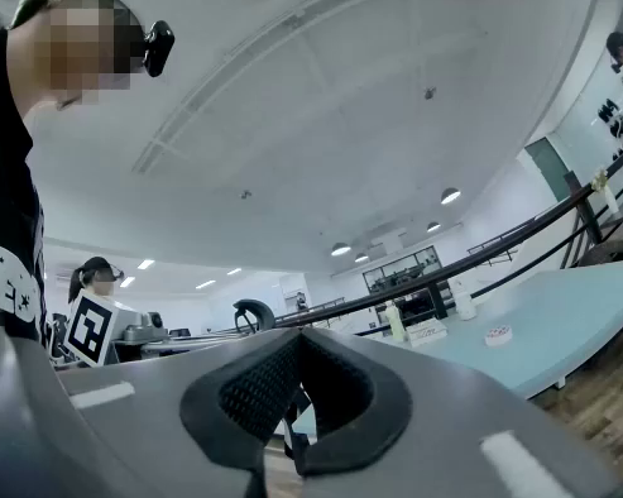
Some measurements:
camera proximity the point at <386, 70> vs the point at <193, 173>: the point at <386, 70>
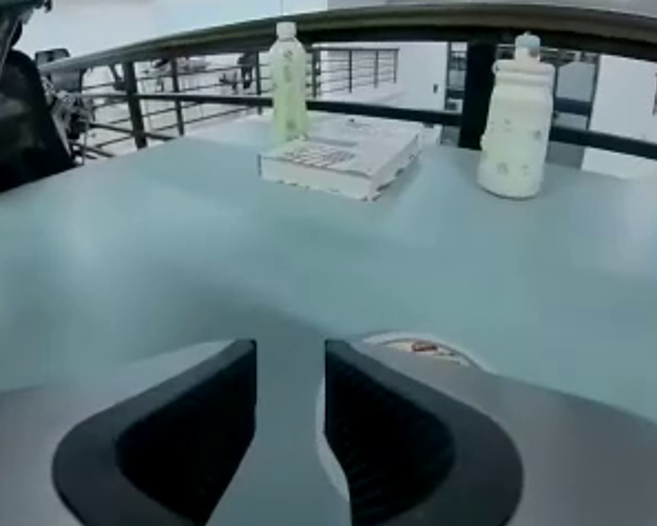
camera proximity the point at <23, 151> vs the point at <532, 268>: the point at <532, 268>
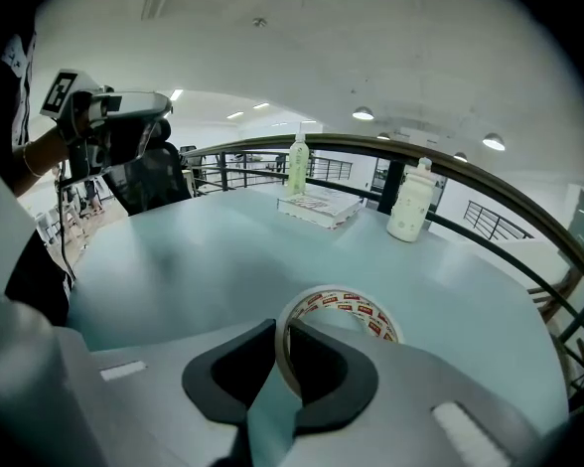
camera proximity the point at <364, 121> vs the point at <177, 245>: the point at <177, 245>
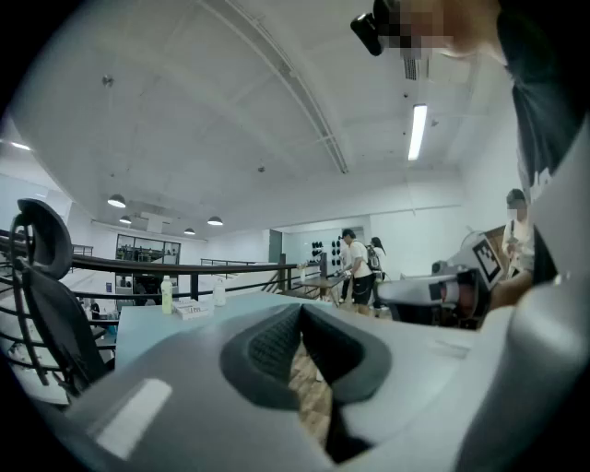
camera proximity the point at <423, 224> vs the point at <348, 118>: the point at <348, 118>
